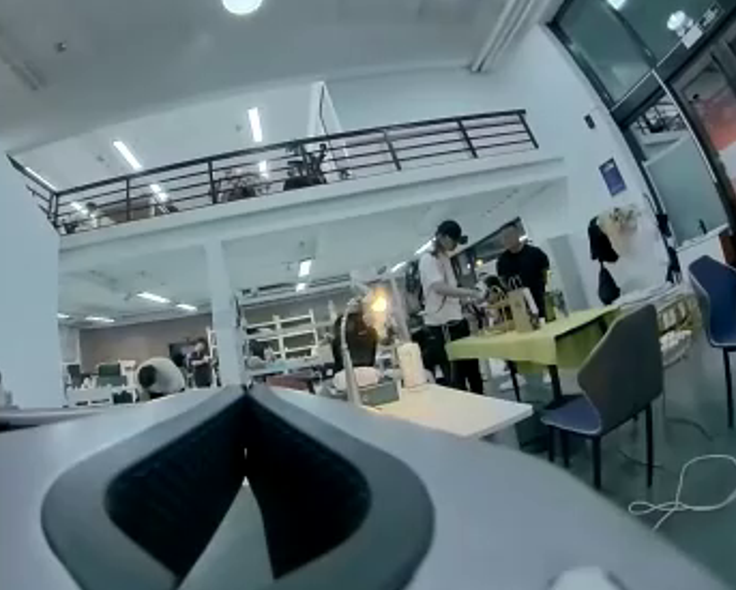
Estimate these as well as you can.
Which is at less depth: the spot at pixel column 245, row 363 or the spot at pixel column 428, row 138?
spot at pixel column 245, row 363
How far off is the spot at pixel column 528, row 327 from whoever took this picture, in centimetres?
214
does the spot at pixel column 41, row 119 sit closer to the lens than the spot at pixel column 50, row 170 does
yep
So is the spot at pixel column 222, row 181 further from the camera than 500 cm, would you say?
nope
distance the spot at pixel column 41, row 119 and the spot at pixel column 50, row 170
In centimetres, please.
186
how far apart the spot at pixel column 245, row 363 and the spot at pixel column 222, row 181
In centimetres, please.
240
